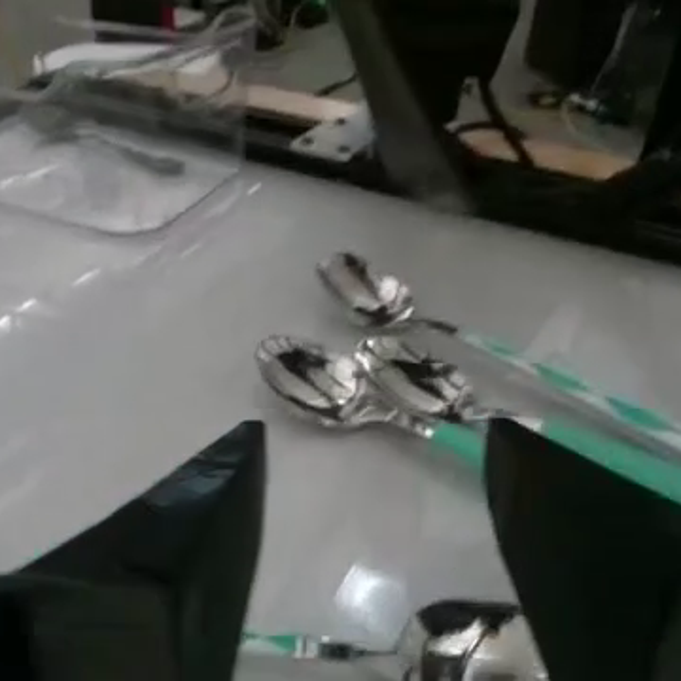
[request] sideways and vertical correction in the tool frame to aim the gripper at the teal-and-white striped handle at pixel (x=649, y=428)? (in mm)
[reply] right 125mm, down 60mm
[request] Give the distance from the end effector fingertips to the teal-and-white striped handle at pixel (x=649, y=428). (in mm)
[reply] about 185mm
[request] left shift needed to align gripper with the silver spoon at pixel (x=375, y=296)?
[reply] no
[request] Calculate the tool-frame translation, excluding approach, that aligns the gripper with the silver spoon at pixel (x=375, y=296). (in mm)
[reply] right 22mm, down 29mm
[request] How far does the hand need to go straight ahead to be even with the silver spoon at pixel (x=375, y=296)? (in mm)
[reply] about 211mm
